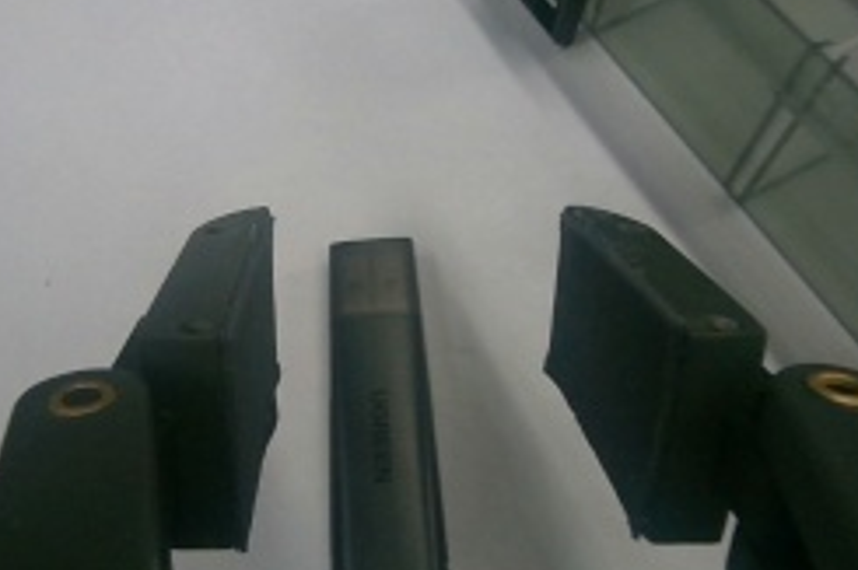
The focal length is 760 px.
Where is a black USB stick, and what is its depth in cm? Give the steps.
Position in the image: (386, 487)
Edge pixels: (335, 415), (430, 414)
Size in pixels = sqrt((430 - 335)^2 + (415 - 414)^2) = 95 px
Actual size: about 1.6 cm
Distance from the camera = focal length * actual size / size in pixels = 760 * 1.6 / 95 = 12.8 cm
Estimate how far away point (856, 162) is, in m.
0.11
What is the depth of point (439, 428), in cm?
13.3
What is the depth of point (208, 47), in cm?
17.3
